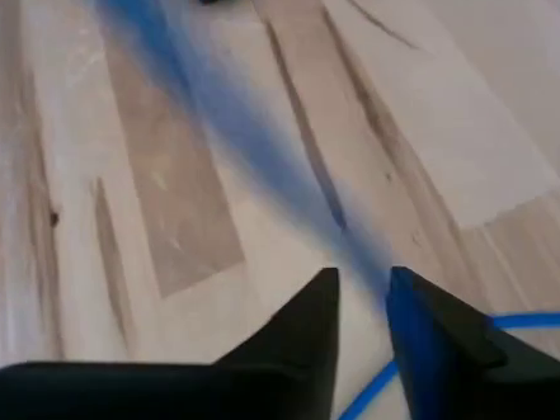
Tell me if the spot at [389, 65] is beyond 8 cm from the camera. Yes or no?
yes

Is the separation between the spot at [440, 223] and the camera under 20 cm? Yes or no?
yes

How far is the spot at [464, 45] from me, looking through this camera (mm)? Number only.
189

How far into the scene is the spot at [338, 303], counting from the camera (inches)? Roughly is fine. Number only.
3

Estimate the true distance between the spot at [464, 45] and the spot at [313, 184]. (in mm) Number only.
98

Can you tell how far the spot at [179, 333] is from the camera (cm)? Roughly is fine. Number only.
18

